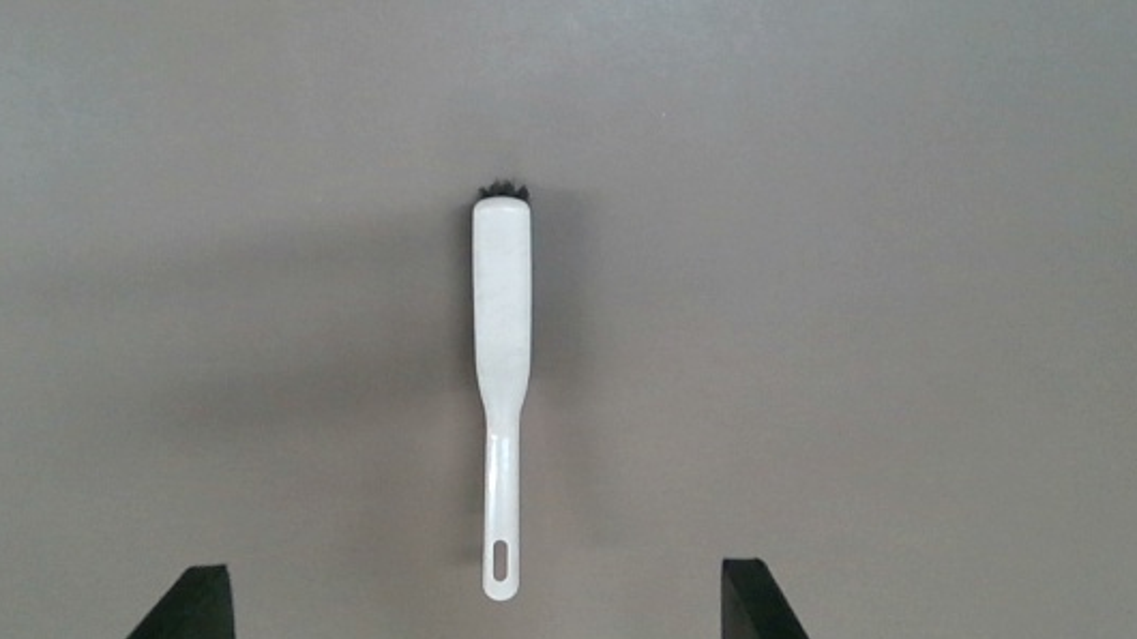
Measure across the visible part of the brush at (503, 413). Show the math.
Actual size ~ 27.7 cm
Edge pixels: (503, 196), (503, 601)
Size in pixels = 601 - 196 = 405 px
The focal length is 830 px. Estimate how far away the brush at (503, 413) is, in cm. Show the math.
Depth = focal length * actual size / size in pixels = 830 * 27.7 / 405 = 56.8 cm
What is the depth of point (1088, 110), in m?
0.578
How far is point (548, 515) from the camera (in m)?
0.651
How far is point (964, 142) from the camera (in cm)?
58.5
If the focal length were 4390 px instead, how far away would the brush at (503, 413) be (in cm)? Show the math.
Depth = focal length * actual size / size in pixels = 4390 * 27.7 / 405 = 300.3 cm
